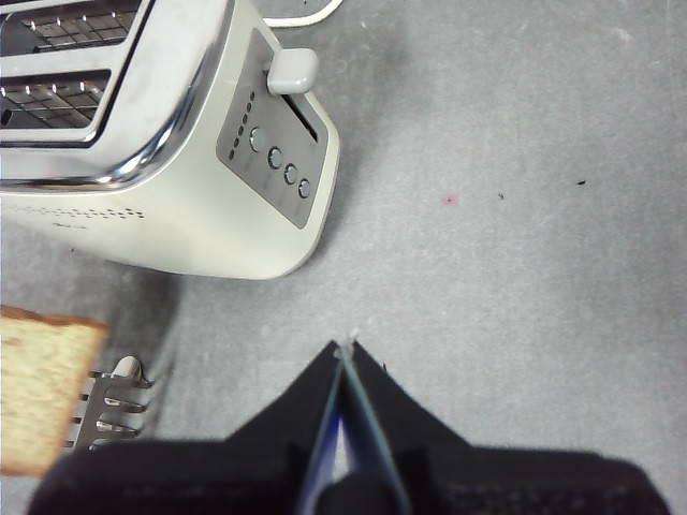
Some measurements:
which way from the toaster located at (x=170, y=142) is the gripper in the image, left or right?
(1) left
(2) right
(2) right
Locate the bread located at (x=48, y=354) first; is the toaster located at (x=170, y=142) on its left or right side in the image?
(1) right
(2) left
(1) right
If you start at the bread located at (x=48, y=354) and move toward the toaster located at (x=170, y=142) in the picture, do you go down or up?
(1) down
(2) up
(2) up
